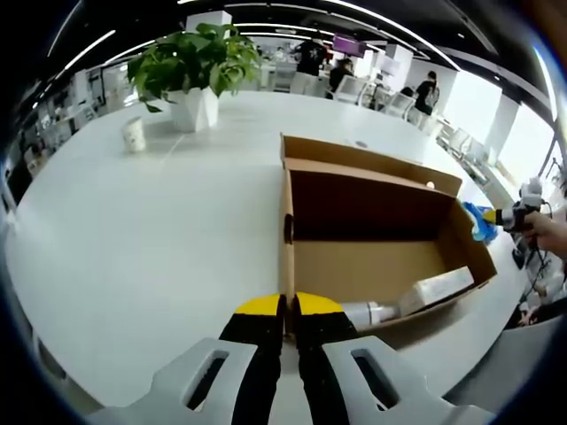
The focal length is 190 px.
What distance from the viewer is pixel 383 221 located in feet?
0.78

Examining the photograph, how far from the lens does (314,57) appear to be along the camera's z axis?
6.399 ft

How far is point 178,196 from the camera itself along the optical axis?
267mm

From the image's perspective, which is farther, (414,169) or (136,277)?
(414,169)

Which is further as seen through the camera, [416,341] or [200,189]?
[200,189]

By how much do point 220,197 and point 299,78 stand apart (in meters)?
2.74

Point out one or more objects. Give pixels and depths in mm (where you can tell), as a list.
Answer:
- white tube-like pack (415,297): 144 mm
- paper cup (133,135)
- cardboard shoe box (372,257): 223 mm
- blue wipes pack (478,220)
- potted plant (196,61)
- white table (133,257): 182 mm

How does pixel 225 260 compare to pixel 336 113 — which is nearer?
pixel 225 260

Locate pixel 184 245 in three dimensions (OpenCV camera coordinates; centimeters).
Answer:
(-13.5, 4.4, 21.1)

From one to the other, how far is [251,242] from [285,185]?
0.325 feet

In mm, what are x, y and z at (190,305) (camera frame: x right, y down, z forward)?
(-107, 102, 162)

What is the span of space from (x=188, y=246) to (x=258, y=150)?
25.8 cm

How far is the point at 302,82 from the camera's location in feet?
7.47

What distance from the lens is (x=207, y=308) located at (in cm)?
16.5

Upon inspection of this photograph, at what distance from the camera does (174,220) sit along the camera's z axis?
9.22 inches

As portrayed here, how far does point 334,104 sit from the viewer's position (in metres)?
0.81

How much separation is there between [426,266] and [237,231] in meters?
0.29

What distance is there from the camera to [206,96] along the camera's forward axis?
371 millimetres
